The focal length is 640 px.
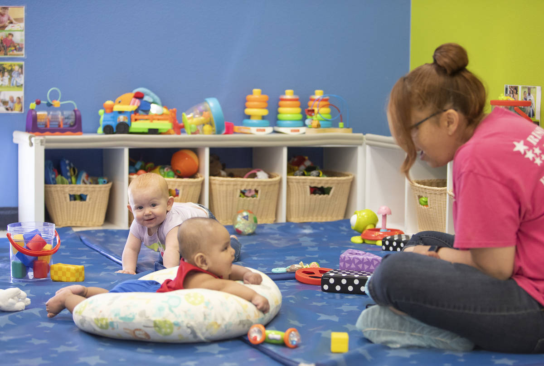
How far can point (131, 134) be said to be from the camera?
10.0 feet

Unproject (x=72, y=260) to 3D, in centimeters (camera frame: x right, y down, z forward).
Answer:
(-74, 29, 237)

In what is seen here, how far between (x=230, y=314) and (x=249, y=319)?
6cm

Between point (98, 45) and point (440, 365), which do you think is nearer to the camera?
point (440, 365)

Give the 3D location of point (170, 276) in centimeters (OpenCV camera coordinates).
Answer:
(-29, 27, 182)

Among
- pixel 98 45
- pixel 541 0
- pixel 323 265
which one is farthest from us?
pixel 98 45

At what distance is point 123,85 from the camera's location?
3.42 m

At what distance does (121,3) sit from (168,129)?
2.49 feet

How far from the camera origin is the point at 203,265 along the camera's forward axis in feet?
5.26

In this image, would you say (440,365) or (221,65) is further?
(221,65)

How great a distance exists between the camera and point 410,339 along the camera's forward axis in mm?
1448

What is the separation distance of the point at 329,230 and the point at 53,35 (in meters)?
1.73

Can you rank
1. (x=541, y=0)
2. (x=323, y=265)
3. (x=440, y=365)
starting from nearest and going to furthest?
(x=440, y=365)
(x=323, y=265)
(x=541, y=0)

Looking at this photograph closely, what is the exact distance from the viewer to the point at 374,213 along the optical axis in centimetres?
302

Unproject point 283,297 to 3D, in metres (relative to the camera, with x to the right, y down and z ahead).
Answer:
(0.03, 0.34, 1.87)

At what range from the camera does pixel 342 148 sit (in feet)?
11.9

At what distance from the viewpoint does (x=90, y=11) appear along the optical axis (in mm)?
3342

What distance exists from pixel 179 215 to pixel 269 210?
1201 millimetres

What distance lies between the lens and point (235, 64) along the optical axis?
3.60 metres

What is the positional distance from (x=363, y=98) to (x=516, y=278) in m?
2.64

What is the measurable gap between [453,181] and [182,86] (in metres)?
2.42

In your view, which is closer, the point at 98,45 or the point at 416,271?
the point at 416,271

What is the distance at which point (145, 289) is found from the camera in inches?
66.2
